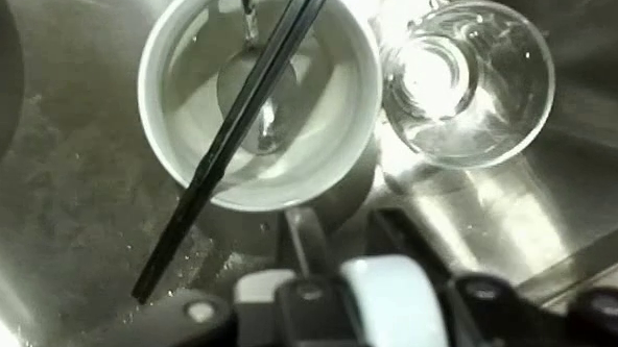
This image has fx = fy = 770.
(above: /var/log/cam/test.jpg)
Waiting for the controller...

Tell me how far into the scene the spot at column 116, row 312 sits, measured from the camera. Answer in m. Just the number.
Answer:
0.434
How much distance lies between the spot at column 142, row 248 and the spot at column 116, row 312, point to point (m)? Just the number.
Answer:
0.041
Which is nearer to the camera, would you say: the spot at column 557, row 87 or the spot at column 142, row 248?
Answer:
spot at column 557, row 87
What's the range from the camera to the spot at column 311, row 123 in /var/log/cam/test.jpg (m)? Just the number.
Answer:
0.412
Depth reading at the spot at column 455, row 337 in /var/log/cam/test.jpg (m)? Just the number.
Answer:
0.128
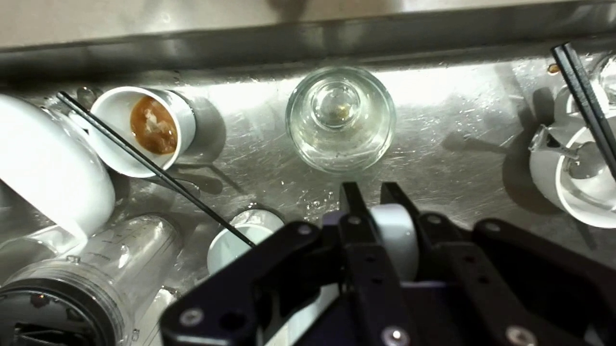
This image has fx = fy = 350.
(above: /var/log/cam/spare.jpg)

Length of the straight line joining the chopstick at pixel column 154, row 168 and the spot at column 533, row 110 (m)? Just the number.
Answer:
0.404
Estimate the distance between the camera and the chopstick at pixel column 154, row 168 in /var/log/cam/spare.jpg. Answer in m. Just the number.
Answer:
0.339
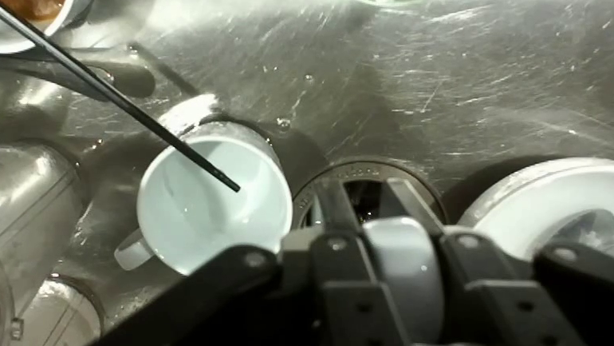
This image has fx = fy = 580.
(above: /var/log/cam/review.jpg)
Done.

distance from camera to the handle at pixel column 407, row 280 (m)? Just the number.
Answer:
0.130
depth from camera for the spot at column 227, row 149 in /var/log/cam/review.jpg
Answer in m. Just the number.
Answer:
0.320
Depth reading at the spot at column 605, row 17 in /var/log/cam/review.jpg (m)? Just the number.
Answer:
0.367
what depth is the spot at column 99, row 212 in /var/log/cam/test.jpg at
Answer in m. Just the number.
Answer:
0.425
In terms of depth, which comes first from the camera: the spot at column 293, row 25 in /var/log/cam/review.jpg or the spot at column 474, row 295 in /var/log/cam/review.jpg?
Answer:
spot at column 474, row 295 in /var/log/cam/review.jpg
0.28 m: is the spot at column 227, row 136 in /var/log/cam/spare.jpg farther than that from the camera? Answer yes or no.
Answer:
Yes.
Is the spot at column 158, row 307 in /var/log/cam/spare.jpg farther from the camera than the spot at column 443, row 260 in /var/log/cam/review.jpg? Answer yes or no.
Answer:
Yes.
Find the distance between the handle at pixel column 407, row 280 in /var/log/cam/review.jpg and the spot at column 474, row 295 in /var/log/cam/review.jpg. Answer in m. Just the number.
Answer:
0.023
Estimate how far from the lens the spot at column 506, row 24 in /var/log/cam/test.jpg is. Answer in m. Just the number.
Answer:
0.361
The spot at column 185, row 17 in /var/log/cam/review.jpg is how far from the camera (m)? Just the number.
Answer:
0.359
